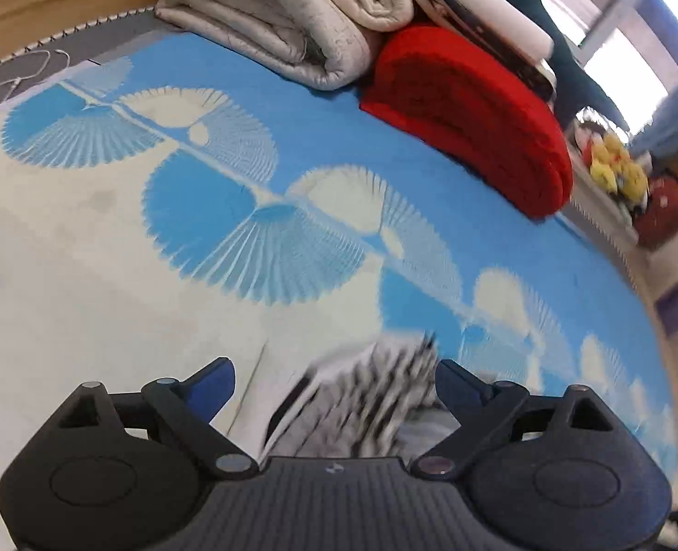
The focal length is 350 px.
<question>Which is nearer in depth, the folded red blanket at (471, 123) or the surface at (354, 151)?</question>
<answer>The surface at (354, 151).</answer>
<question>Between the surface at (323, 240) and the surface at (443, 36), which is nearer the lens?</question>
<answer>The surface at (323, 240).</answer>
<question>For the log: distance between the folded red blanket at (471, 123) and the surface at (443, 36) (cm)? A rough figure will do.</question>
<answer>Approx. 20 centimetres.</answer>
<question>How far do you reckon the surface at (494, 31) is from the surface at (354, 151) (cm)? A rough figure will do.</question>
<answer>Approx. 47 centimetres.</answer>
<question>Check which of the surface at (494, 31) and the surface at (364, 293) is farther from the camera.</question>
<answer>The surface at (494, 31).</answer>
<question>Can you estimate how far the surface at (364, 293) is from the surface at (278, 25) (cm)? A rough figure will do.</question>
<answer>Approx. 58 centimetres.</answer>
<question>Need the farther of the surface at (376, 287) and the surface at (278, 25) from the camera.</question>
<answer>The surface at (278, 25).</answer>
